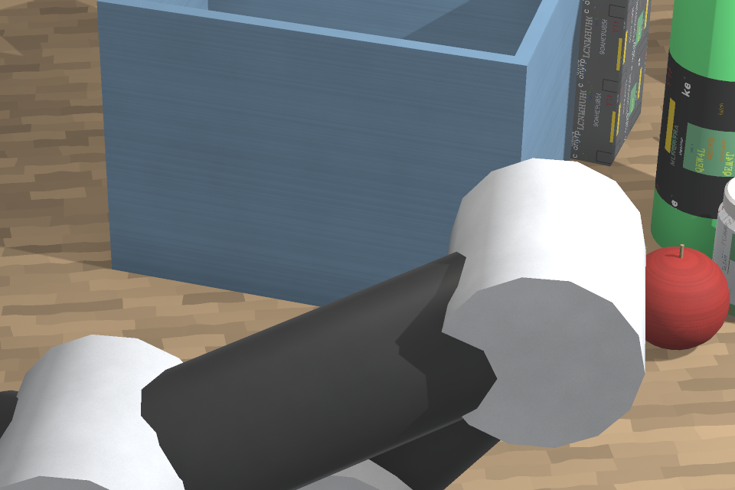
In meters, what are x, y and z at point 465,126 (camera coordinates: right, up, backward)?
(0.066, 0.079, -1.464)

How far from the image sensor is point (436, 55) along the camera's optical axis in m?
1.44

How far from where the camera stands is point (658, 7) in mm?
1985

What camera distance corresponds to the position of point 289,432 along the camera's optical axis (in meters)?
1.11

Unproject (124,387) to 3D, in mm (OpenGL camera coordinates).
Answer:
(-123, -72, -1112)

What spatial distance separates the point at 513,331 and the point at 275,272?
1.558 ft

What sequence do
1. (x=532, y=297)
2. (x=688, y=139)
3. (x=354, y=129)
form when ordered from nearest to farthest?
(x=532, y=297) → (x=354, y=129) → (x=688, y=139)

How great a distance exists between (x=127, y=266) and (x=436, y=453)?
478 mm

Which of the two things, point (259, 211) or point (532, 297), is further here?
point (259, 211)

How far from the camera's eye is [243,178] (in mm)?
1537

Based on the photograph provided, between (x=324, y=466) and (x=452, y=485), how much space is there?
0.975ft

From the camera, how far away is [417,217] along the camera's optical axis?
1513 mm

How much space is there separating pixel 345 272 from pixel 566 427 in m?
0.43

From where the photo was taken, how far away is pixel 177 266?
5.234 ft

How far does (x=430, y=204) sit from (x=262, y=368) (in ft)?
1.35

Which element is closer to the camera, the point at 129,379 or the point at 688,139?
the point at 129,379

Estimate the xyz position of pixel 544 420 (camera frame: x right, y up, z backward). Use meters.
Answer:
(0.093, -0.092, -1.149)

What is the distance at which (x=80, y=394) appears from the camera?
43.50 inches

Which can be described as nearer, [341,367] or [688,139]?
[341,367]

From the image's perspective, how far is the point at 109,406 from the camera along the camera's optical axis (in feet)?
3.60

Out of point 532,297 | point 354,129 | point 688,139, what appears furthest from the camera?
point 688,139

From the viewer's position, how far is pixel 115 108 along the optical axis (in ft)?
5.04

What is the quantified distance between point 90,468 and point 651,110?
881 millimetres
